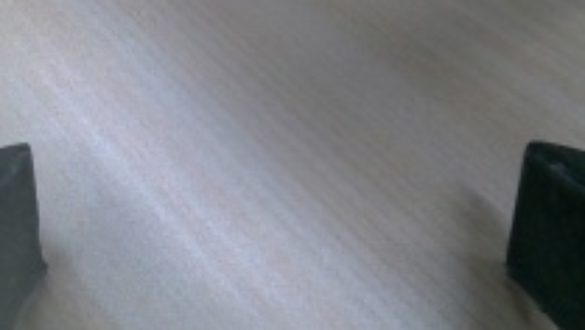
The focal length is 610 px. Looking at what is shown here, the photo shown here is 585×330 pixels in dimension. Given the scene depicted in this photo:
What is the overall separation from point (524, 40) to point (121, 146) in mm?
84

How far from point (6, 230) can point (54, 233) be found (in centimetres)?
2.8

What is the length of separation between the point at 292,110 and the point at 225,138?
14 millimetres

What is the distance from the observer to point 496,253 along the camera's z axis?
0.108 m

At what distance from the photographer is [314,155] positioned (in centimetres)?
11.4

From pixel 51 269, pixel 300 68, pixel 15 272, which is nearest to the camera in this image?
pixel 15 272

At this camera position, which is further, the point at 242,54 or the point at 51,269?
the point at 242,54

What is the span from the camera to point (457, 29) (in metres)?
0.130

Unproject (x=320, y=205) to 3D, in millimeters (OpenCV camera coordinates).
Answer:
(5, 7, 109)

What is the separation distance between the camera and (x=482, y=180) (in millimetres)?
114

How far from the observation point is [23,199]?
0.264 feet

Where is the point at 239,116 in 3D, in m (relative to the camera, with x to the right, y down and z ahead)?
(-0.010, -0.009, 0.116)

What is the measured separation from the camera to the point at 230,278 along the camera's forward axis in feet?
0.334

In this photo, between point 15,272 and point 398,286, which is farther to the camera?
point 398,286

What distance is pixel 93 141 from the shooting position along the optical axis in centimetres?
11.1

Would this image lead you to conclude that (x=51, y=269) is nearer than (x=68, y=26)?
Yes

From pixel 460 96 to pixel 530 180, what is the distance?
0.125 feet

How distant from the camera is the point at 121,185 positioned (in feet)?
0.353

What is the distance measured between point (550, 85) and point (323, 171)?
0.163ft

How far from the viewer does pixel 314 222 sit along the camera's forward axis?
108mm

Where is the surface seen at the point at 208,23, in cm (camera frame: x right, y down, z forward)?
(-1.8, -3.0, 12.6)

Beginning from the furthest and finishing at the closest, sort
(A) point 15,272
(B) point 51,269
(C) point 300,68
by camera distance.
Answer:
1. (C) point 300,68
2. (B) point 51,269
3. (A) point 15,272

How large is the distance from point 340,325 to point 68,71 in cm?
7.1
